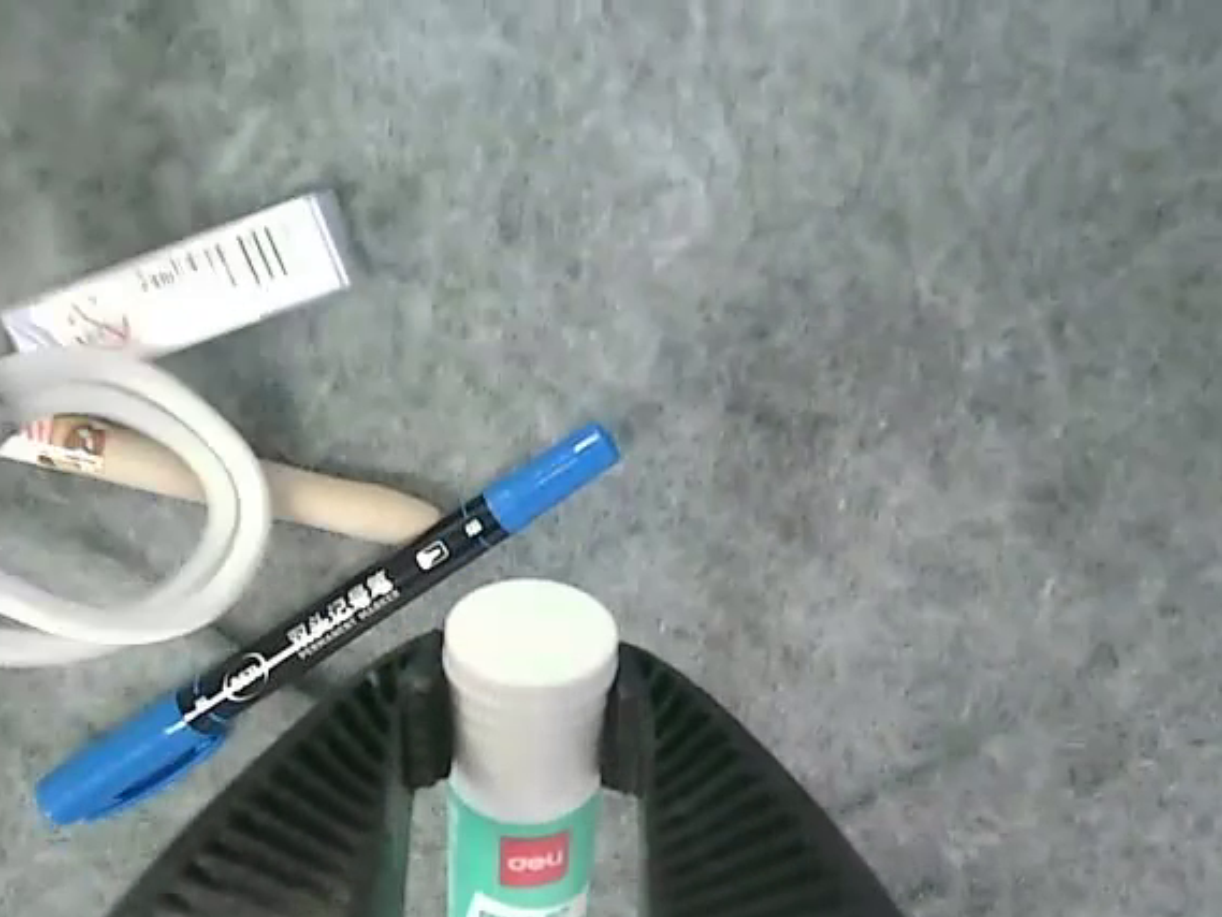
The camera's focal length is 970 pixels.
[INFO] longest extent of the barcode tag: 6.0 centimeters
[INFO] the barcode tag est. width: 1.7 centimeters
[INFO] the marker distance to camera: 19.7 centimeters
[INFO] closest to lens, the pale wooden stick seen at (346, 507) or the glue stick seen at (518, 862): The glue stick
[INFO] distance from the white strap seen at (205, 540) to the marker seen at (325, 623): 2.9 centimeters
